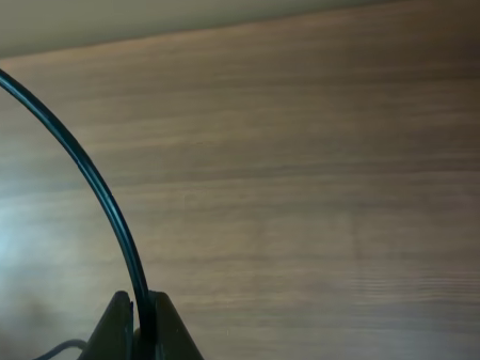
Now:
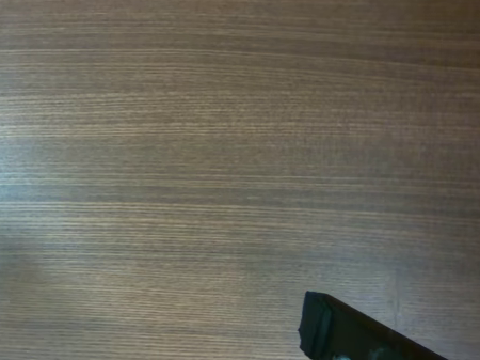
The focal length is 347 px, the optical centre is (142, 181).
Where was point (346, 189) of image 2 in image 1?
[314, 162]
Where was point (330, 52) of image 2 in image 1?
[294, 82]
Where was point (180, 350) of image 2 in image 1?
[215, 272]
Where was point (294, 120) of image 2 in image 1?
[275, 124]
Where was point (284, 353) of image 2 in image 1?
[285, 268]
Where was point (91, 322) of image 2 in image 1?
[155, 258]
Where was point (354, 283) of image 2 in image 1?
[327, 220]
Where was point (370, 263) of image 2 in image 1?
[336, 207]
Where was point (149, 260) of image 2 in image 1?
[190, 216]
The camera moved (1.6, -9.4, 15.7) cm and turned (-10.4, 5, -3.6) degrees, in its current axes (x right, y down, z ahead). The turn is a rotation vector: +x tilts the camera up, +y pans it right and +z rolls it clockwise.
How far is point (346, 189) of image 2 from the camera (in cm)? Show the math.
In image 1: (314, 162)
Lens distortion: small
Without the rotation = (314, 162) rotated by (10.4, -5, 3.6) degrees = (284, 109)
Shift in y = 109 - 189 = -80 px
Pixels from centre = 109 - 181 = -72 px
Depth = (focal length × move down - pixels from centre × move ahead) / shift = (347 × (-9.4) - (-72) × 15.7) / (-80) = (-3261.8 - (-1130.4)) / (-80) = -2131.4 / (-80) = 26.6 cm
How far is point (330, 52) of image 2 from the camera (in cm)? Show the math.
In image 1: (294, 82)
Lens distortion: small
Without the rotation = (294, 82) rotated by (10.4, -5, 3.6) degrees = (276, 24)
Shift in x = 276 - 330 = -54 px
Pixels from centre = 276 - 142 = 134 px
Depth = (focal length × move right - pixels from centre × move ahead) / shift = (347 × 1.6 - 134 × 15.7) / (-54) = (555.2 - 2103.8) / (-54) = -1548.6 / (-54) = 28.7 cm
